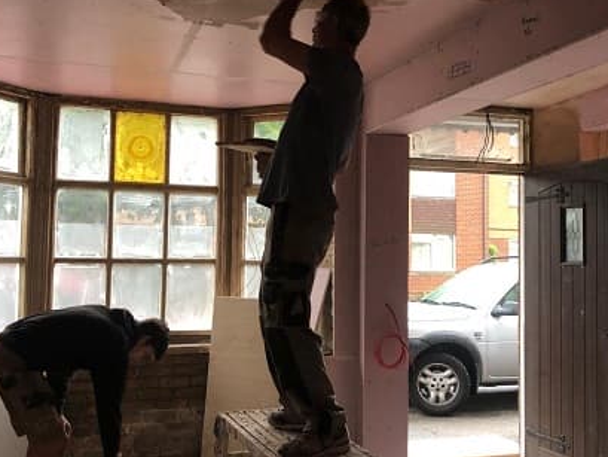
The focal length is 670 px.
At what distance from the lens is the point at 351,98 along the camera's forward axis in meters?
2.11

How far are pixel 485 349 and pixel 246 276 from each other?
252cm

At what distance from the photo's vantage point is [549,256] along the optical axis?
4.42m

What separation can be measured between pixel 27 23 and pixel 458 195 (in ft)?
27.0

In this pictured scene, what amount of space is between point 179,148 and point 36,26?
1.62m

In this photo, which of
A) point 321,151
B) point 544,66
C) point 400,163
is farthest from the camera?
point 400,163

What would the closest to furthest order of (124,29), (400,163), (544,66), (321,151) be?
(321,151) → (544,66) → (124,29) → (400,163)

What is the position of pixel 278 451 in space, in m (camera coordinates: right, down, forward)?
(-0.08, 0.69, 2.09)

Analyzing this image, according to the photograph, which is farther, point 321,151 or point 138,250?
point 138,250

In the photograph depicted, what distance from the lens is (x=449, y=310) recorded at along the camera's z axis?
609 cm

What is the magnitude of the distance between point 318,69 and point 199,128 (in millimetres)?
2695

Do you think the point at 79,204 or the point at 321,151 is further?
the point at 79,204

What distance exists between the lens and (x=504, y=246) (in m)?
10.4

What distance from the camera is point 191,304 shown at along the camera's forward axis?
458cm

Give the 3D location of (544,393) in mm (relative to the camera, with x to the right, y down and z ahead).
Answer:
(1584, 1085, 4436)

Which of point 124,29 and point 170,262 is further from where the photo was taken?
point 170,262

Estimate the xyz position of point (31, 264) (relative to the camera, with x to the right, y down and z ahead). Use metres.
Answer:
(-1.72, 0.23, 4.27)

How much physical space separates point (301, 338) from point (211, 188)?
2.68m

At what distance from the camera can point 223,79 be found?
3.93m

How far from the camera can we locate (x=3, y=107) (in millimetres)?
4202

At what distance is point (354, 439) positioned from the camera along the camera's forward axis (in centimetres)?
393

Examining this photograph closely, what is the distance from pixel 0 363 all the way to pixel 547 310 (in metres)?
3.29

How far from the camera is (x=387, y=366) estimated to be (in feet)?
12.8
